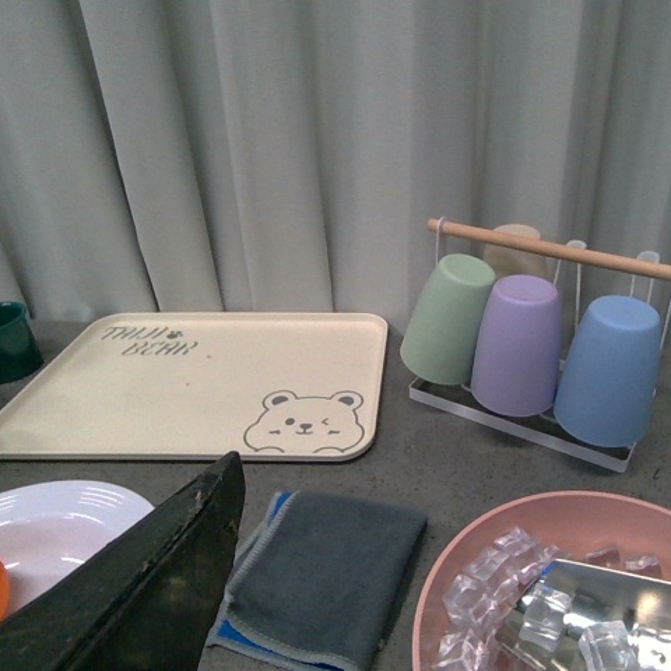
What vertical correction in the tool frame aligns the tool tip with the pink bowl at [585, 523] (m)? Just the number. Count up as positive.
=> -0.203
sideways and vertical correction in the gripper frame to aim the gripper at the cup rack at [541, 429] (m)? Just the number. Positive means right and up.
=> [0.110, -0.267]
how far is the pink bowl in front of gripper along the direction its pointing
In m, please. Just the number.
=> 0.169
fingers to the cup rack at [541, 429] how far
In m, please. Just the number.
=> 0.447
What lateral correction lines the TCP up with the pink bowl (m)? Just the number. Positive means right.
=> 0.098
